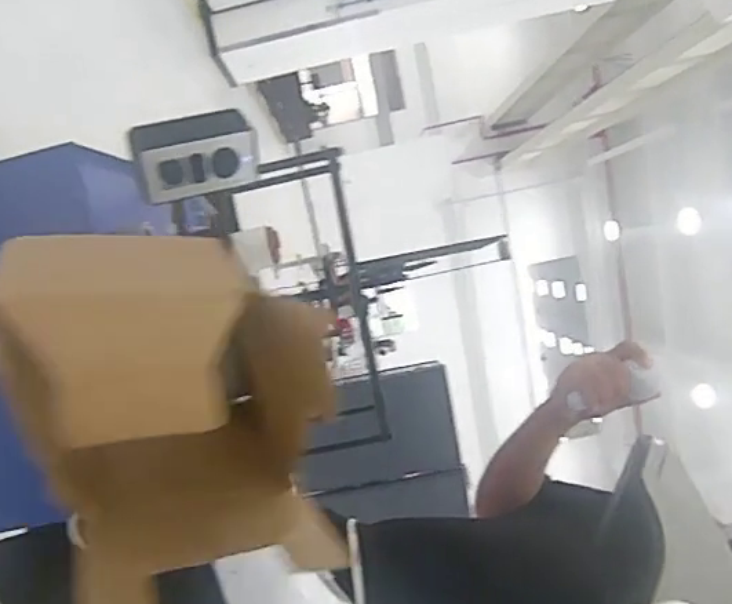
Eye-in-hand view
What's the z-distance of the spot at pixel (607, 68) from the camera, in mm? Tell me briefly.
The spot at pixel (607, 68) has a depth from the camera of 7118 mm.
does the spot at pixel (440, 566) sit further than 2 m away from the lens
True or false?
False
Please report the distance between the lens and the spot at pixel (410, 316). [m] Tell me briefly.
In this image, the depth of the spot at pixel (410, 316) is roughly 6.976 m.
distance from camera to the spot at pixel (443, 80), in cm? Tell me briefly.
The spot at pixel (443, 80) lies at roughly 746.2 cm from the camera.
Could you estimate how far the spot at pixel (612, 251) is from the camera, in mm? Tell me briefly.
In this image, the depth of the spot at pixel (612, 251) is roughly 7406 mm.
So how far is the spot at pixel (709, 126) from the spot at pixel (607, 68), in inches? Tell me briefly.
The spot at pixel (709, 126) and the spot at pixel (607, 68) are 51.4 in apart.
